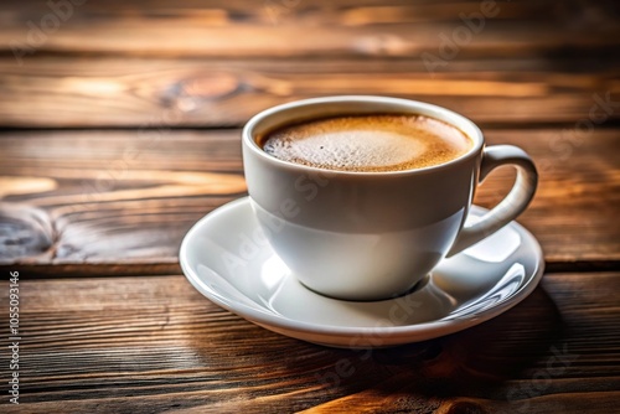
From the cup rim seen at (378, 101), how far is the coffee seen at (367, 141)?
A) 9 cm
B) 6 cm
C) 4 cm
D) 13 cm
C
What is the length of the white saucer at its widest or tallest, whichever is longer?
A) 126 cm
B) 14 cm
C) 29 cm
D) 60 cm
B
So how far away from us is the coffee in this picture?
A) 20 cm
B) 13 cm
C) 49 cm
D) 31 cm
C
is the white coffee cup thinner than 17 cm across
A) No
B) Yes
B
what depth is the white saucer at
A) 30 cm
B) 45 cm
B
Tell me how long the coffee is, end to end.
A) 3 cm
B) 2 cm
C) 9 cm
D) 5 cm
C
how long the cup rim seen at (378, 101) in real life
A) 6 cm
B) 3 cm
C) 10 cm
D) 4 cm
C
I'd like to know which is nearer the camera: the cup rim seen at (378, 101) or the white coffee cup.
A) the white coffee cup
B) the cup rim
A
